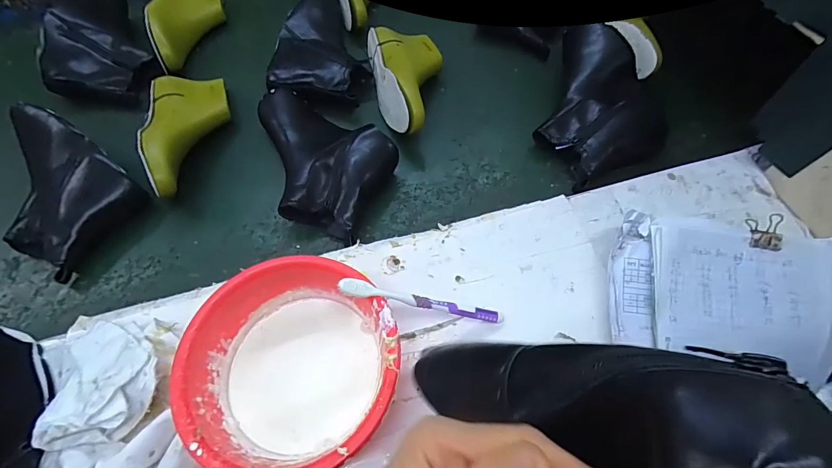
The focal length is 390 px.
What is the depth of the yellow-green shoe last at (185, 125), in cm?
56.5
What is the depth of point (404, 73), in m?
0.57
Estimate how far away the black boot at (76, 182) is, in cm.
53.2
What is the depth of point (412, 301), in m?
0.39
